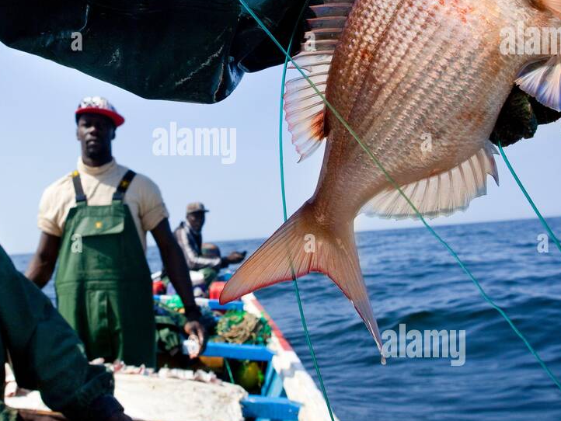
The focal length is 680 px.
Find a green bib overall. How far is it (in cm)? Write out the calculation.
Position in the image: (106, 280)
Endpoints: (76, 171), (127, 363)
Span in pixels = sqrt((127 - 76)**2 + (363 - 171)**2) = 199 px
Physical span ~ 63.9 cm
Distance = focal length * physical span / span in pixels = 680 * 63.9 / 199 = 218.4 cm
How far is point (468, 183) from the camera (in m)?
0.67
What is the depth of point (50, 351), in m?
1.35
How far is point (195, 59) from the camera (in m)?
0.67
